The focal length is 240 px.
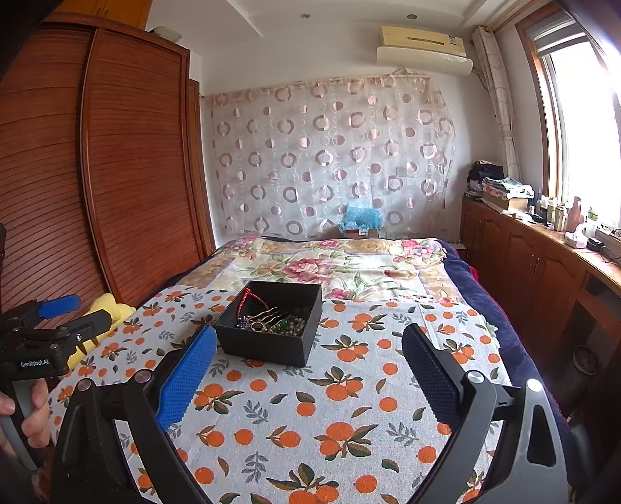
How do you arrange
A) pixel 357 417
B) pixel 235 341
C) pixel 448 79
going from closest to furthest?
pixel 357 417, pixel 235 341, pixel 448 79

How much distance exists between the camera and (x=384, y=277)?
1.08 meters

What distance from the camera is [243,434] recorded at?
20.0 cm

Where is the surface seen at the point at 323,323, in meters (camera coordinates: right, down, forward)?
(0.023, 0.101, 0.375)

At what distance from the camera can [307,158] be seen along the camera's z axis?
198.5 centimetres

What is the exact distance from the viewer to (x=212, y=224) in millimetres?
2387

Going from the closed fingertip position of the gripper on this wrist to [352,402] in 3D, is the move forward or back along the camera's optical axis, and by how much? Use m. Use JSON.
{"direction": "forward", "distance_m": 0.107}

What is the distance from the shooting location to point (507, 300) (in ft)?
3.84

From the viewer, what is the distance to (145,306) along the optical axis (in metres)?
0.44

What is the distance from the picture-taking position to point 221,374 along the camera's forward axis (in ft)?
0.93

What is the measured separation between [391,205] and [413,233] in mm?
331

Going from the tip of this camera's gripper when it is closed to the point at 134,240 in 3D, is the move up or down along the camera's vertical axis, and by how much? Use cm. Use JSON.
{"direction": "up", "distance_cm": 13.2}

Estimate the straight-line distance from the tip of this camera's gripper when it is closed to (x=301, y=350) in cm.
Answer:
16.6

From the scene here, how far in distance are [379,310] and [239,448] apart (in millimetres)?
305

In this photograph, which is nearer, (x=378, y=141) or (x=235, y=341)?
(x=235, y=341)

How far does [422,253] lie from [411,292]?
1.498ft

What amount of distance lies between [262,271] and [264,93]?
5.574 ft

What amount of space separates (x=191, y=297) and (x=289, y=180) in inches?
71.09

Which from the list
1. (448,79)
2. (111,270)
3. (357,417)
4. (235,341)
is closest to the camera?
(357,417)

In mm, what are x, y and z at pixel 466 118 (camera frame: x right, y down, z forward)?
(1433, -1301, 1533)

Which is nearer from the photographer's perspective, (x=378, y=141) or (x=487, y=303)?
(x=487, y=303)

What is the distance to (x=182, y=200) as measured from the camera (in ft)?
3.97

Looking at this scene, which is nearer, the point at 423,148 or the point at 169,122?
the point at 169,122

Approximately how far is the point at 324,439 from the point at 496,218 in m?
1.79

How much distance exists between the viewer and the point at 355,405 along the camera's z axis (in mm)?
232

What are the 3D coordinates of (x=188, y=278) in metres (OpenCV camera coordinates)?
(-0.576, 0.085, 1.037)

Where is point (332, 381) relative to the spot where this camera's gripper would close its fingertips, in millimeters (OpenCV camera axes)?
(27, 112, 140)
